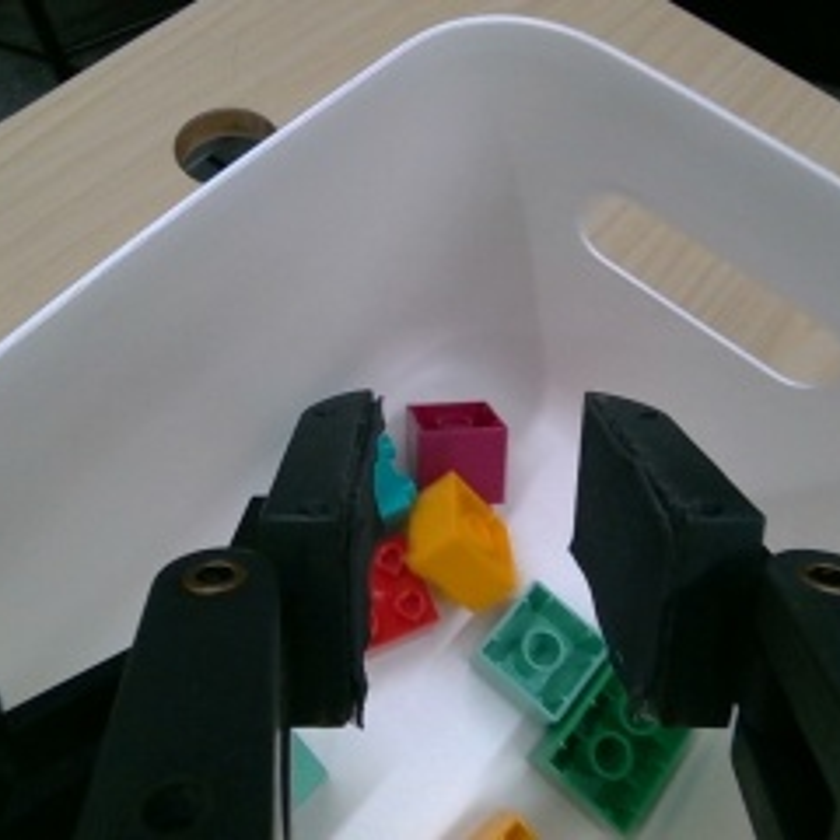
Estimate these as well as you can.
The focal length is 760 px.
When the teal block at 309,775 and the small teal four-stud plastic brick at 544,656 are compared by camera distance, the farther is the small teal four-stud plastic brick.
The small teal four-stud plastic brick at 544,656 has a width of three centimetres.
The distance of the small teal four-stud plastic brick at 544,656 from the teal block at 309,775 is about eight centimetres.
